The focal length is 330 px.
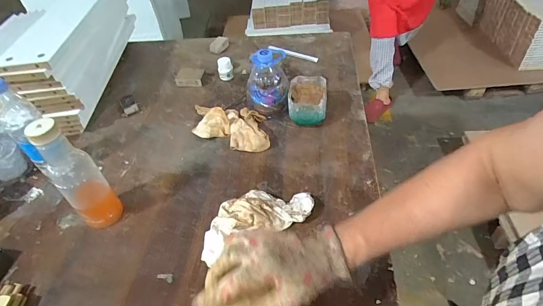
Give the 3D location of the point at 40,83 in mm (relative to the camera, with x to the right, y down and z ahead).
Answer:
(-449, -135, 643)

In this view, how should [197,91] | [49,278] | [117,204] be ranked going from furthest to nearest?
[197,91] → [117,204] → [49,278]

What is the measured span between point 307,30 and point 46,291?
174.8 cm

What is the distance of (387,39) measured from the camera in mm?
1580

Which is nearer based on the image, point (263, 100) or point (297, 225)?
point (297, 225)

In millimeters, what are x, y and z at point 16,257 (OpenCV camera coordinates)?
(-407, 167, 529)

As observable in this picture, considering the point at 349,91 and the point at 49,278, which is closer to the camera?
the point at 49,278

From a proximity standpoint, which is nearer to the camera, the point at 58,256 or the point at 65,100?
the point at 58,256

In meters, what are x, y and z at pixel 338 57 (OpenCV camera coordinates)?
(0.178, -0.253, 0.876)

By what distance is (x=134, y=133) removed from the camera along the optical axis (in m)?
0.73

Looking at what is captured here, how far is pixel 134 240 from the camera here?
535mm

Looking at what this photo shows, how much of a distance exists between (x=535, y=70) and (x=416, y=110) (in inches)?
23.38

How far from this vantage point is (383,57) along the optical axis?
64.18 inches

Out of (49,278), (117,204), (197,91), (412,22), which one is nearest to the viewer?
(49,278)

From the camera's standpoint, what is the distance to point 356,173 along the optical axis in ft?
1.94

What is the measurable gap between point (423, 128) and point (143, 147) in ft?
4.87

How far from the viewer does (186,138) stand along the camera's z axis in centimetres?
70.3

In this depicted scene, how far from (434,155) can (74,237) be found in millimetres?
1639

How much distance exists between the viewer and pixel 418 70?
2.04 m

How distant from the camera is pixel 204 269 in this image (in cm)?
48.5

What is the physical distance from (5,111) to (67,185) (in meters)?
0.20

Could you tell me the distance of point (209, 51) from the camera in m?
0.96

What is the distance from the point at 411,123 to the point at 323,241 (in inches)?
61.49
